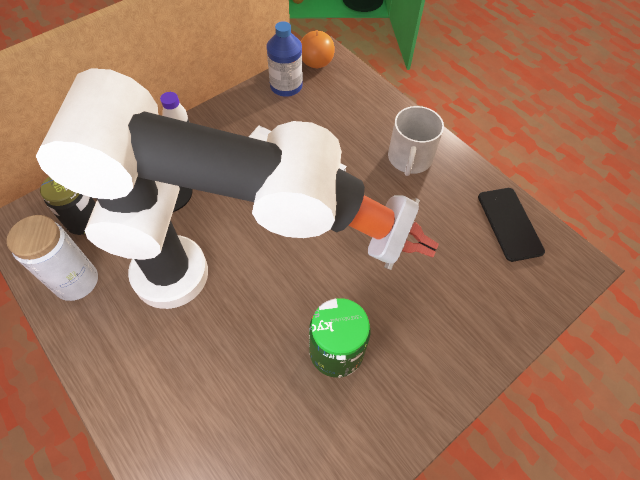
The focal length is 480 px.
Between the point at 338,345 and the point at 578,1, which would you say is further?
the point at 578,1

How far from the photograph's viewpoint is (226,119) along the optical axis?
0.99 m

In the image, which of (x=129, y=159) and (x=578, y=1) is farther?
(x=578, y=1)

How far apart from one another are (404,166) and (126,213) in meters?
0.53

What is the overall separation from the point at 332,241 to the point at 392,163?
21.0cm

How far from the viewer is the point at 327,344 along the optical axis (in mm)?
635

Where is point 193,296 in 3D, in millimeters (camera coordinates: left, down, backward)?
(203, 91, -780)

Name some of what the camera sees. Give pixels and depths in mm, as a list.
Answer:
- jar (338,337): 640 mm
- mug (417,129): 944 mm

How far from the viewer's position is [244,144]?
1.723 ft

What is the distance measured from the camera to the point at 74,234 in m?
0.85

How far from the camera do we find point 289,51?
36.97 inches

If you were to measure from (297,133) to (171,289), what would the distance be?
1.170 ft

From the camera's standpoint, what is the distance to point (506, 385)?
2.386 feet

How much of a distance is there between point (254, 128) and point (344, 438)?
0.61 metres

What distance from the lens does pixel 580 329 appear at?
1.56 metres

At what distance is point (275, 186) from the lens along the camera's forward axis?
512 mm

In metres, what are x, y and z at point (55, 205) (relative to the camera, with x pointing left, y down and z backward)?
(0.418, -0.055, -0.767)

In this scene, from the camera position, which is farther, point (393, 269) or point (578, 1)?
point (578, 1)
